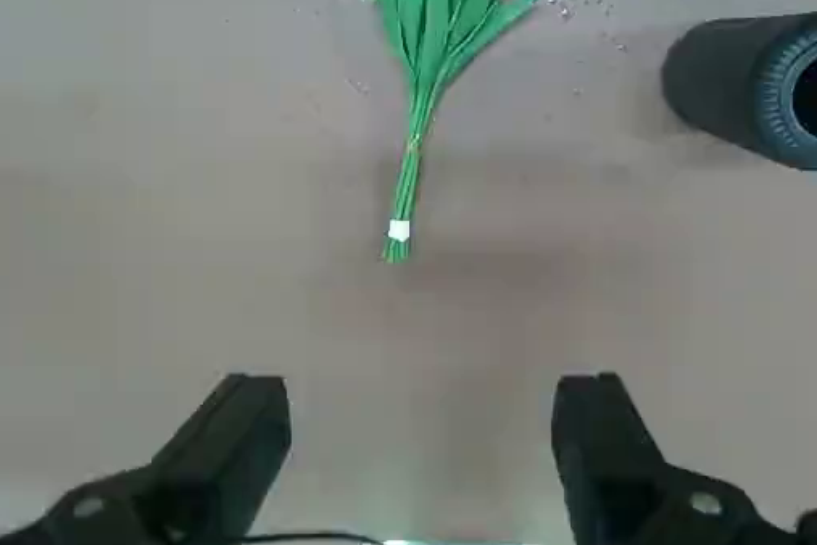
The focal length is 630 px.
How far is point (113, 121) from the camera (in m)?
0.565
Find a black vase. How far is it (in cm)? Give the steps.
Location: (806, 89)
Edges: (786, 15), (786, 165)
Size in the image = 165 - 15 = 150 px
True size ≈ 8.9 cm
Distance = focal length * true size / size in the image = 630 * 8.9 / 150 = 37.4 cm
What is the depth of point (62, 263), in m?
0.599
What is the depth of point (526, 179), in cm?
57.1
